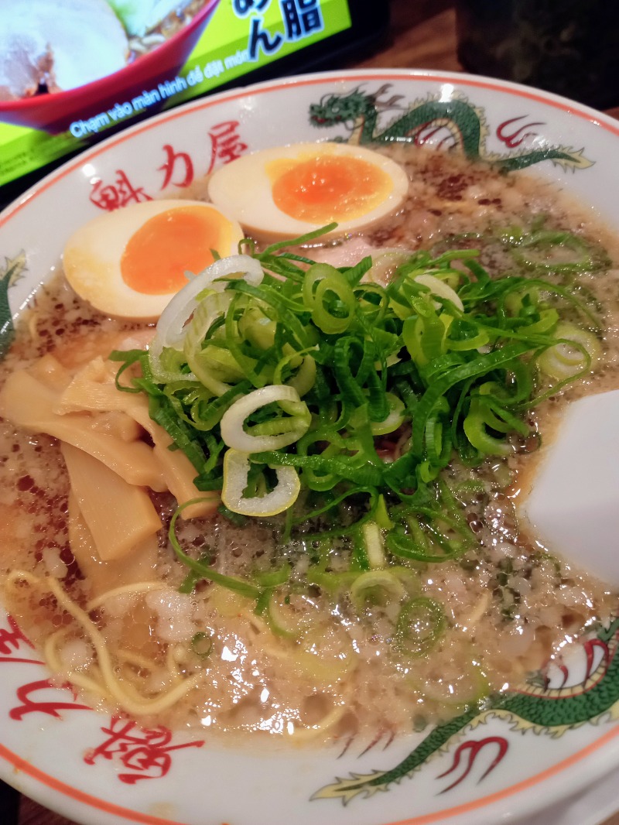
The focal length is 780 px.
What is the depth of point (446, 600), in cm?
16.1
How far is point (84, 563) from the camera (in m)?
0.172
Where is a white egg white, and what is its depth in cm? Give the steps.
Pixel: (261, 204)
Opposite edges: (208, 193), (408, 183)
Apparent size = sqrt((408 - 208)**2 + (193 - 183)**2) = 200 px
Physical size ~ 5.6 cm
Distance = focal length * physical size / apparent size = 780 * 5.6 / 200 = 21.8 cm
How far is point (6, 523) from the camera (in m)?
0.182
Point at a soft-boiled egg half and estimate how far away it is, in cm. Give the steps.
Pixel: (309, 189)
Opposite edges: (210, 194), (408, 184)
Apparent size = sqrt((408 - 210)**2 + (194 - 184)**2) = 198 px
Physical size ~ 5.6 cm
Distance = focal length * physical size / apparent size = 780 * 5.6 / 198 = 22.1 cm
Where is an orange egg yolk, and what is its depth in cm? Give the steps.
Pixel: (329, 187)
Opposite edges: (272, 190), (391, 186)
Apparent size = sqrt((391 - 272)**2 + (190 - 186)**2) = 119 px
Physical size ~ 3.4 cm
Distance = focal length * physical size / apparent size = 780 * 3.4 / 119 = 22.3 cm
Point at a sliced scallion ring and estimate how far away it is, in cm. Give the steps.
Pixel: (279, 424)
Opposite edges: (221, 433), (307, 409)
Apparent size = sqrt((307 - 221)**2 + (433 - 409)**2) = 89 px
Physical size ~ 1.8 cm
Distance = focal length * physical size / apparent size = 780 * 1.8 / 89 = 15.8 cm
